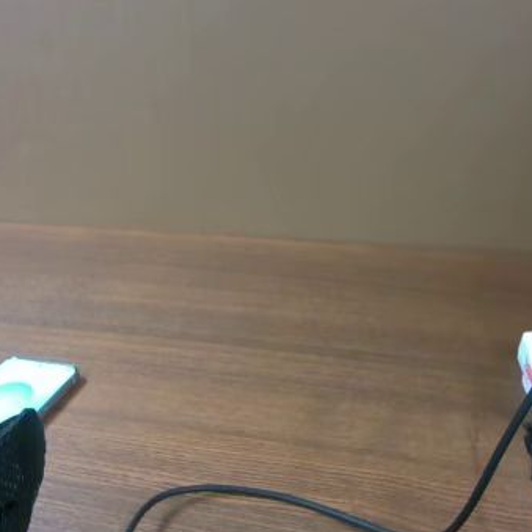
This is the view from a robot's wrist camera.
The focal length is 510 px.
Compute the distance along the gripper's forward axis from the finger tips to the phone at [24, 383]. Report lengths in inches.
=> 9.2 in.
distance left right from fingers to the phone at [24, 383]? Report lengths in inches.
=> 8.0 in to the left.
